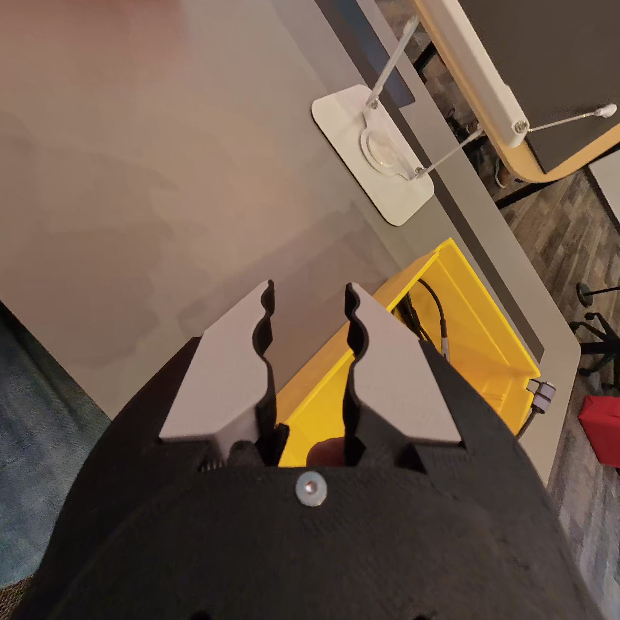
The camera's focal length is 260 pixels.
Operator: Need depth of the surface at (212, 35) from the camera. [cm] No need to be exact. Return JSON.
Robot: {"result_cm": 33}
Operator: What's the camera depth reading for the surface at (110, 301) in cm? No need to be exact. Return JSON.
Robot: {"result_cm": 23}
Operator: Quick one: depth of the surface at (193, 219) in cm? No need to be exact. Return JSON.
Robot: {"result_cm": 28}
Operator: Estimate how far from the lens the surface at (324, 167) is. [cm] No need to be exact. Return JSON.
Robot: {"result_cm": 38}
